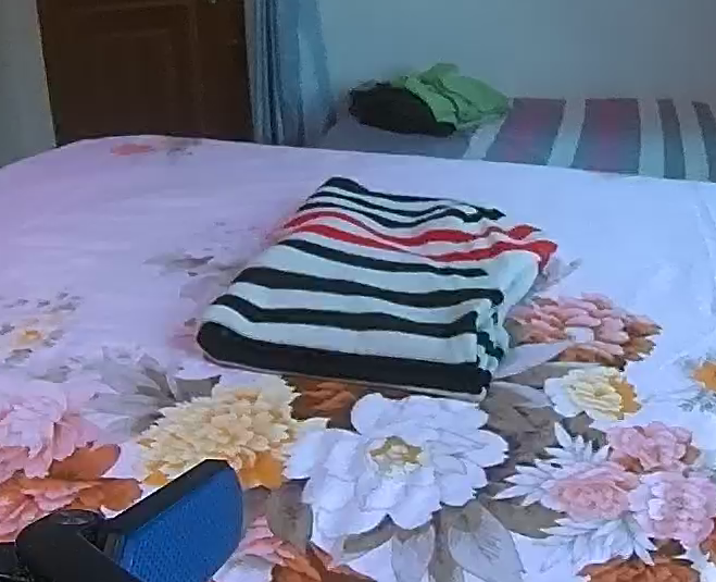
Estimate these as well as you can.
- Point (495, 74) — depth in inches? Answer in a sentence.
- The depth of point (495, 74) is 88.8 in.
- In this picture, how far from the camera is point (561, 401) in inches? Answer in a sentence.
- The camera is separated from point (561, 401) by 18.7 in.
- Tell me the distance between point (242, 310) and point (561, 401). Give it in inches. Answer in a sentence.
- As the crow flies, point (242, 310) to point (561, 401) is 8.3 in.
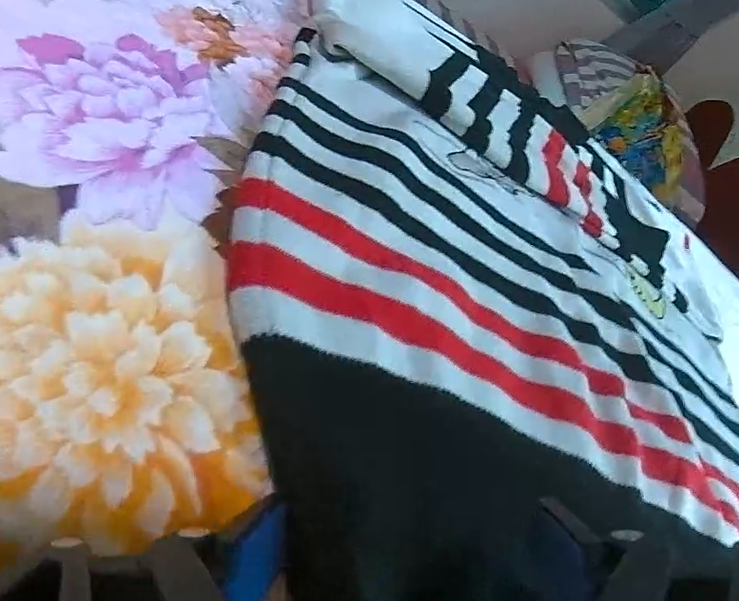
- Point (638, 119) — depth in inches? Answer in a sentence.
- The depth of point (638, 119) is 56.7 in.
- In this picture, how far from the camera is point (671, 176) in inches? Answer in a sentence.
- The camera is separated from point (671, 176) by 56.0 in.
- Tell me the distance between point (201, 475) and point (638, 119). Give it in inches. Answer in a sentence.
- As the crow flies, point (201, 475) to point (638, 119) is 63.5 in.
